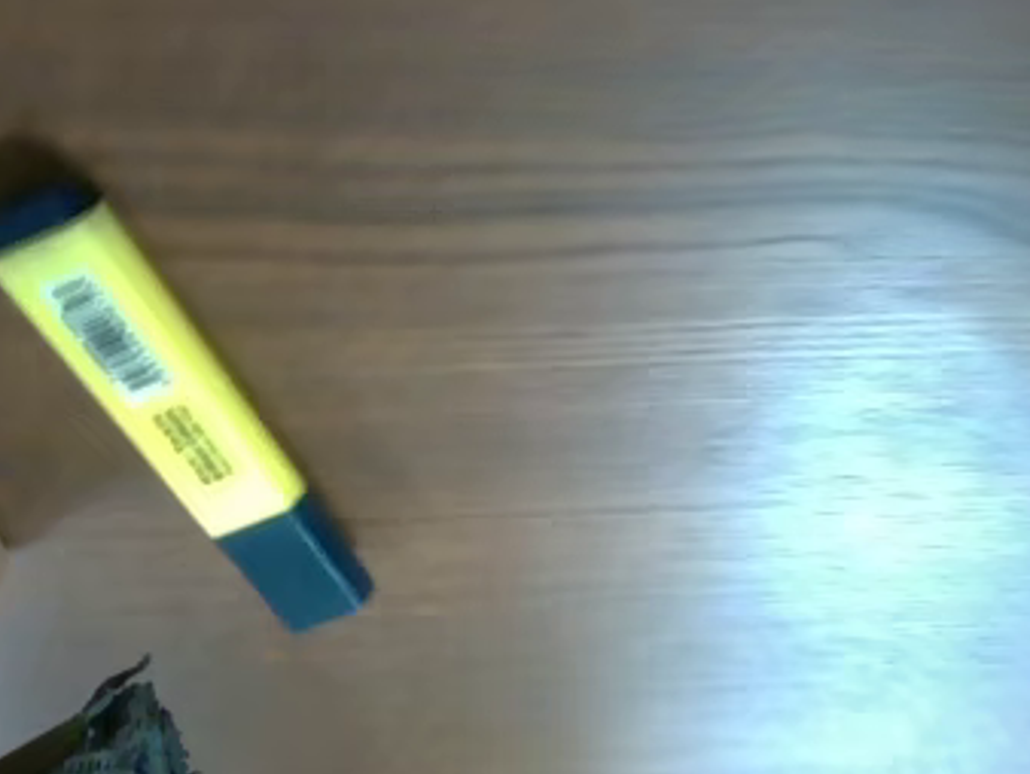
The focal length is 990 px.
How far is the highlighter @ 71,266 from me, looking through this camera in meters?
Around 0.190 m.
How long is the highlighter @ 71,266, as best you can tell in meters?
0.117 m.
The highlighter @ 71,266 width in meters?
Maybe 0.024 m.
